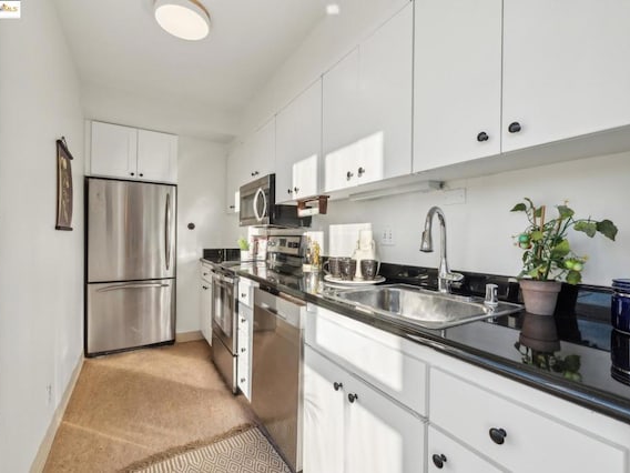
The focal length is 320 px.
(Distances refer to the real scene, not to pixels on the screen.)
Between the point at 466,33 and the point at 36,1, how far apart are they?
79.2 inches

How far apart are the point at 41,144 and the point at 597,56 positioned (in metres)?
2.32

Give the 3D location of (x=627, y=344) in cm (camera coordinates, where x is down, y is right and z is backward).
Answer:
(27, 79, -80)

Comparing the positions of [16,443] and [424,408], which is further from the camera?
[16,443]

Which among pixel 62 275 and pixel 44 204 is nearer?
pixel 44 204

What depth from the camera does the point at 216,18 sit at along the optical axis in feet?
6.91

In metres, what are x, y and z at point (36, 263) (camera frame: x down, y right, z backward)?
(0.13, -1.36, -1.60)

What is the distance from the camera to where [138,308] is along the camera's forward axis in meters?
3.41

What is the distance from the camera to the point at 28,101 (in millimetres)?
1471

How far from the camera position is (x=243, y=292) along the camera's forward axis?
88.3 inches

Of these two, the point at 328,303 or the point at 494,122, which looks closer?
the point at 494,122

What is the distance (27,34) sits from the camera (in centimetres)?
147

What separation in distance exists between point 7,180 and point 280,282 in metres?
1.18

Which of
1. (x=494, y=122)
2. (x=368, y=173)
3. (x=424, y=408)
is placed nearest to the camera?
(x=424, y=408)

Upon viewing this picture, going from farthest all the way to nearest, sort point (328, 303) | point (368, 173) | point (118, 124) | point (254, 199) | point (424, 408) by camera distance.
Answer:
point (118, 124) → point (254, 199) → point (368, 173) → point (328, 303) → point (424, 408)

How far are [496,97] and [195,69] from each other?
256 cm

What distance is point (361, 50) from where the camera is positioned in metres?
1.67

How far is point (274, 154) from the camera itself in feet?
8.78

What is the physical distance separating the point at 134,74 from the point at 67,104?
718 millimetres

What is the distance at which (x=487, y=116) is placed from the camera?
1.07 m

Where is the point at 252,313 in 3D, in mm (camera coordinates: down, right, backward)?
(492, -397, -2066)

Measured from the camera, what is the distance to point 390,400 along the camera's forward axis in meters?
1.01

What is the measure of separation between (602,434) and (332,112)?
5.78 ft
